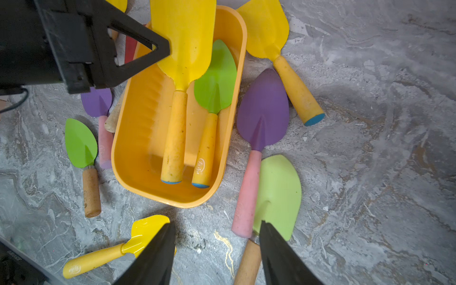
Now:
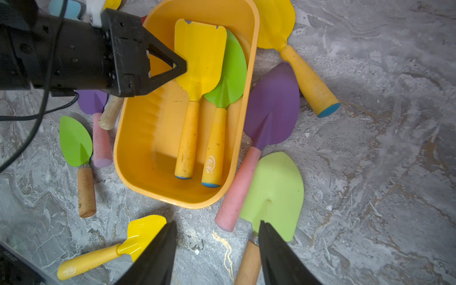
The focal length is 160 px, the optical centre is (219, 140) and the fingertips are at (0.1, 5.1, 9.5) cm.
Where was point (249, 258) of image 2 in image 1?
[249, 256]
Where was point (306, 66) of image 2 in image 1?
[296, 77]
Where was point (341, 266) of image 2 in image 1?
[337, 264]
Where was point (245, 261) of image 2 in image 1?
[245, 258]
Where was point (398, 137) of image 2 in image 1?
[390, 142]
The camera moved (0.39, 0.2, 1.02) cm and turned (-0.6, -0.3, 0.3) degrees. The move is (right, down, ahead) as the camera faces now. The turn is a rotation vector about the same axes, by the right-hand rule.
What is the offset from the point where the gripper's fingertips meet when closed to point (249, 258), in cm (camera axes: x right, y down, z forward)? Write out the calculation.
Match in image 1: (249, 256)
Lens distortion: small
Without the rotation = (249, 256) rotated by (0.6, 0.3, -0.3) degrees = (250, 253)
Disparity in y = 253 - 258 = -5 px, too small to triangulate
Depth ≈ 19.3 cm
Right of the camera ≈ 3.7 cm
Down from the camera ≈ 13.4 cm
Offset = (right, down, depth) - fingertips = (3.7, 13.4, 19.3) - (0.1, 5.1, 9.5) = (3.6, 8.3, 9.8) cm
Between the fingers? no
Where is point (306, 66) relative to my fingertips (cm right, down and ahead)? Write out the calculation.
Match in image 1: (296, 77)
Lens distortion: small
Without the rotation = (296, 77) rotated by (0.6, 0.3, -0.3) degrees = (297, 74)
Disparity in x = 297 - 306 = -9 px, too small to triangulate
Depth ≈ 20.2 cm
Right of the camera ≈ 11.2 cm
Down from the camera ≈ -8.8 cm
Offset = (right, down, depth) - fingertips = (11.2, -8.8, 20.2) - (0.1, 5.1, 9.5) = (11.1, -13.9, 10.7) cm
Between the fingers? no
